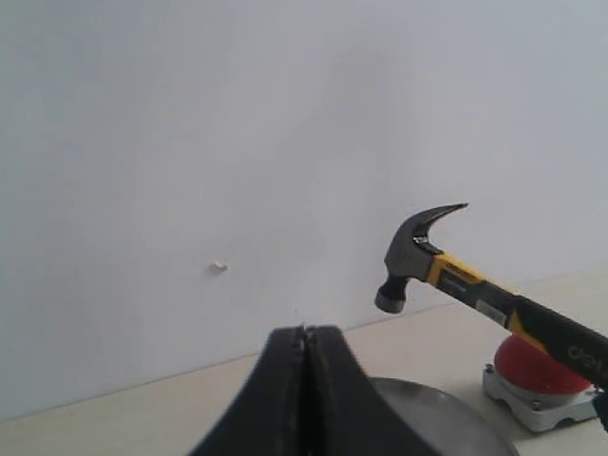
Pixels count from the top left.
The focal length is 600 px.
Q1. the depth at point (76, 369)?
[A] 15 inches
[B] 44 inches
[C] 26 inches
A1. C

Q2. Find out if the plate at (462, 439) is farther than 10 inches from the camera
[A] No
[B] Yes
A2. B

Q3. Find the depth of point (212, 444).
[A] 2 inches
[B] 3 inches
A3. B

Q4. Depth check: which is nearer the camera, point (192, 223) or point (294, 418)?
[A] point (294, 418)
[B] point (192, 223)
A4. A

Q5. Compare point (257, 54) with point (417, 324): which one is closer to the camera?
[A] point (417, 324)
[B] point (257, 54)
A5. B

Q6. the depth at point (418, 330)?
[A] 48 inches
[B] 30 inches
A6. B

